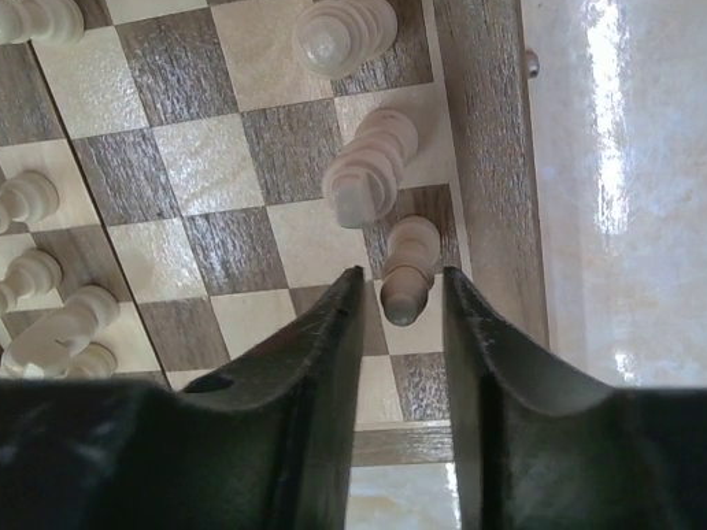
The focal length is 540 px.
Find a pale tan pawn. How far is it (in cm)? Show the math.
Location: (26, 197)
Edges: (6, 181), (20, 220)
Size in the image = √((20 - 6)² + (220 - 181)²) = 41 px
Physical size ≈ 1.3 cm
Depth = focal length · physical size / size in the image = 540 · 1.3 / 41 = 17.1 cm
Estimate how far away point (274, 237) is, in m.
0.177
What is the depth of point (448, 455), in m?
0.208
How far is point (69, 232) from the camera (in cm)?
18.4
